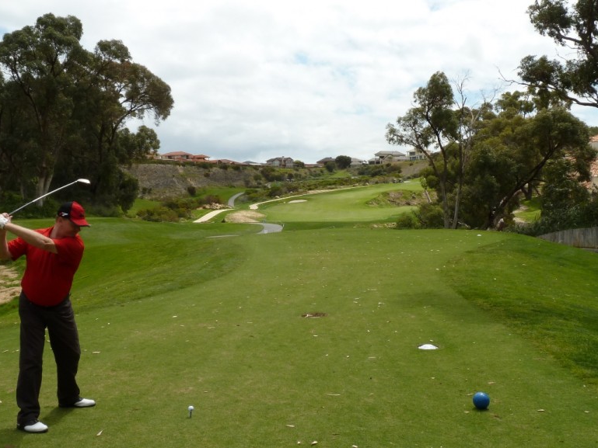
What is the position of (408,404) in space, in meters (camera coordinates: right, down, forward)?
(1.17, 1.93, 6.60)

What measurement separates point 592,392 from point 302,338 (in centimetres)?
416

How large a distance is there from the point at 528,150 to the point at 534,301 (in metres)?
37.5

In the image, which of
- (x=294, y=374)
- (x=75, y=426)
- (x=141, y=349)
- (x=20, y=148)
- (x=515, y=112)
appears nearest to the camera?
(x=75, y=426)

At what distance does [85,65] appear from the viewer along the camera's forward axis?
50925 mm

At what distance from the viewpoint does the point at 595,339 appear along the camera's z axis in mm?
9604

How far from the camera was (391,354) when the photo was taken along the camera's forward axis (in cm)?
868

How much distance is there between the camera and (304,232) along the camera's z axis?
27.9m

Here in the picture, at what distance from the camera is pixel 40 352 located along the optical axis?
6276 millimetres

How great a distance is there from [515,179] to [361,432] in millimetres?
45718

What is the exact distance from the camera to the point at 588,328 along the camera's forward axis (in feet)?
35.2

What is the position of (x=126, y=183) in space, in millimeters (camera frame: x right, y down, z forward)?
(-17166, -4019, 60518)

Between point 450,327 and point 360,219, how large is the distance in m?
56.6

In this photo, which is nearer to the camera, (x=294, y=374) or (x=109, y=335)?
(x=294, y=374)

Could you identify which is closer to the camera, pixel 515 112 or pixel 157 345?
pixel 157 345

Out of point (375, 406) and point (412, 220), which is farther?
point (412, 220)

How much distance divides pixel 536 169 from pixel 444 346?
4061 cm

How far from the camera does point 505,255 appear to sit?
2027 centimetres

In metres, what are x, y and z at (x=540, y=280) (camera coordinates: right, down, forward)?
(6.59, 1.55, 17.03)

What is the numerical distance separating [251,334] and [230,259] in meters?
10.3

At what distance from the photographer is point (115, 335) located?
10.2m

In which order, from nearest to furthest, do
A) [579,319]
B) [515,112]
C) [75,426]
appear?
[75,426] < [579,319] < [515,112]

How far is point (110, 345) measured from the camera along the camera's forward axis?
31.2ft
